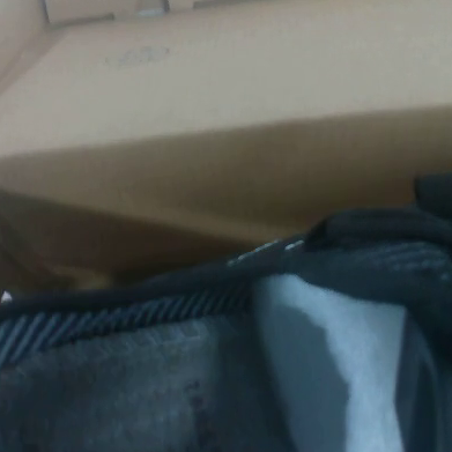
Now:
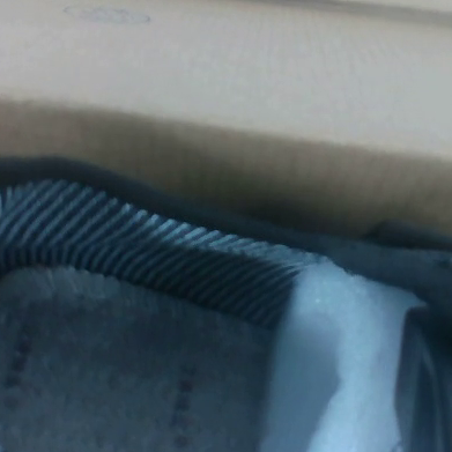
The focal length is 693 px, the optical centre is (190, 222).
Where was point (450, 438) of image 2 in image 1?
on the gripper
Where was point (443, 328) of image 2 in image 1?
on the gripper
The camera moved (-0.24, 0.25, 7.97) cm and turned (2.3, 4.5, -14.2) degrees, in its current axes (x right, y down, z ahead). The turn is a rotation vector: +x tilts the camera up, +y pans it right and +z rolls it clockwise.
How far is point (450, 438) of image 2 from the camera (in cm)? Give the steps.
In image 1: it moves with the camera, so can't triangulate
Depth: about 7.8 cm
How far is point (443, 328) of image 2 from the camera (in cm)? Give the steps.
In image 1: it moves with the camera, so can't triangulate
Depth: about 10.6 cm
